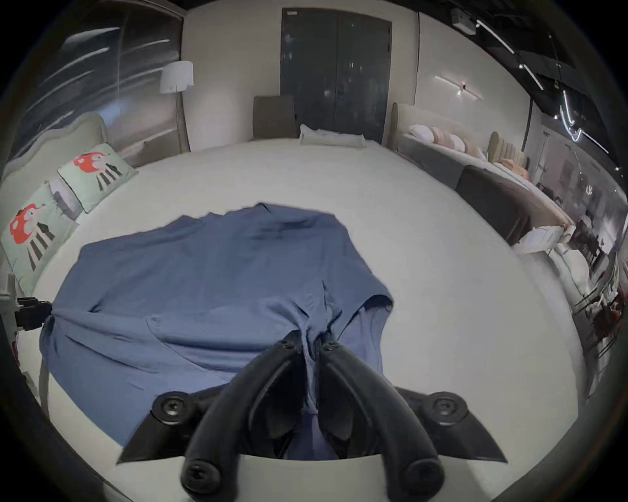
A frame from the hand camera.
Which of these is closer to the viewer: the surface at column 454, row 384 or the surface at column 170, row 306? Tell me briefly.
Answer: It looks like the surface at column 454, row 384 is nearer.
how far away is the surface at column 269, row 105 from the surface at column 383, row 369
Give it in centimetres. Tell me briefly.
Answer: Somewhere around 187.0 cm.
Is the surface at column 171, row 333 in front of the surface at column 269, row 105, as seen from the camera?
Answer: yes
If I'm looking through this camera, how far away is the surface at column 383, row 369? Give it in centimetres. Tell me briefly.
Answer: 12.9 cm, roughly.
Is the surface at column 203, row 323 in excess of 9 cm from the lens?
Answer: yes
